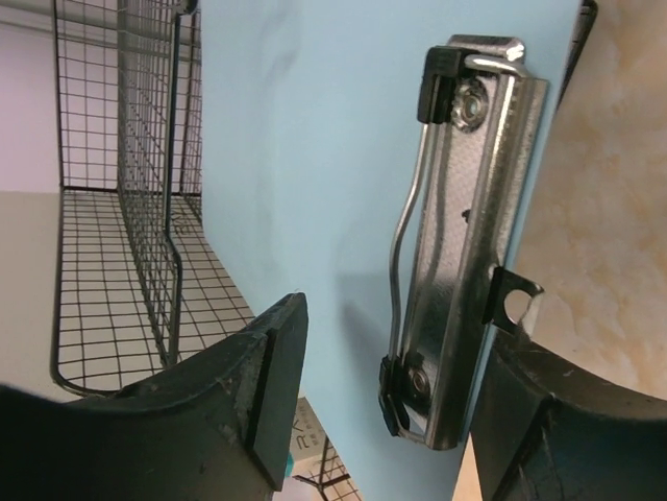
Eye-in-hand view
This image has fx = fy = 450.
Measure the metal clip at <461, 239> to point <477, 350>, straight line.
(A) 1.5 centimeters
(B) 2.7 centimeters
B
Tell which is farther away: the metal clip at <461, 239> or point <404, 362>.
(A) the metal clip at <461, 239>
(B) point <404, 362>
B
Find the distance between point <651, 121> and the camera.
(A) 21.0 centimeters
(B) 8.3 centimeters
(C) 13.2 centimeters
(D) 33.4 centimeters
A
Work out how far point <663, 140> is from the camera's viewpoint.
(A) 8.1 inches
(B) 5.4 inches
A
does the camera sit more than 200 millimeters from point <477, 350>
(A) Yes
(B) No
B
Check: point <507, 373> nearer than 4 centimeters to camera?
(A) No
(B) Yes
A
